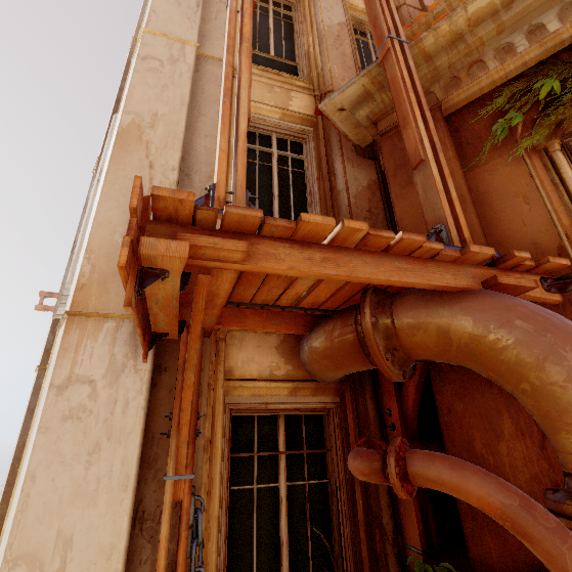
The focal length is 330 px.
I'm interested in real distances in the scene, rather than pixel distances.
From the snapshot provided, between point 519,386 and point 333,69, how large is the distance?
542cm

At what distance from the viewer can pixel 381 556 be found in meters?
2.83

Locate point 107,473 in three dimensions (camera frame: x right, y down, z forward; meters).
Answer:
(-1.22, 1.27, 2.28)

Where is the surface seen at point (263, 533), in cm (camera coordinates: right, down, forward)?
(-20, 213, 293)

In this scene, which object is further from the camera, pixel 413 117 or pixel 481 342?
pixel 413 117

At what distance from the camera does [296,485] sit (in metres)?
3.15

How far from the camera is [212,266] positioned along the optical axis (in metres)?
1.63

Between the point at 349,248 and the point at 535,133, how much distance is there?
230cm

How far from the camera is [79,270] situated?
275 centimetres

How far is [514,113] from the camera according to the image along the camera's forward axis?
2.97 metres

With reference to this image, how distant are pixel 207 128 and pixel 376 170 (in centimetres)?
236

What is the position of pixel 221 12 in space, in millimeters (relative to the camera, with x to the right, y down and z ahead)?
(-1021, -4308, 4926)

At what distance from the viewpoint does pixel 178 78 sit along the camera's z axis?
155 inches

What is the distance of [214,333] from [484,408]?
224 cm

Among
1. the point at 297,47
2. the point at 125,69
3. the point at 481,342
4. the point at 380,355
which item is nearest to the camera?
the point at 481,342

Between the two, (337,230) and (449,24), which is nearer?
(337,230)

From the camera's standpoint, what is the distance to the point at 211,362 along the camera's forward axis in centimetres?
298

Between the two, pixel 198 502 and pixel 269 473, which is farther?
pixel 269 473

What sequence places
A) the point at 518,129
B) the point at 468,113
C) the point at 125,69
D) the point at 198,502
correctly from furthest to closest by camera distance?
the point at 125,69 > the point at 468,113 > the point at 518,129 > the point at 198,502

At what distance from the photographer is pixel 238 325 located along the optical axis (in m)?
2.73

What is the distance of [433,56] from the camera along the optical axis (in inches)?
131

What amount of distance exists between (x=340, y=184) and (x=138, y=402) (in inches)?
134

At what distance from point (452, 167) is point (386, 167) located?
72 centimetres
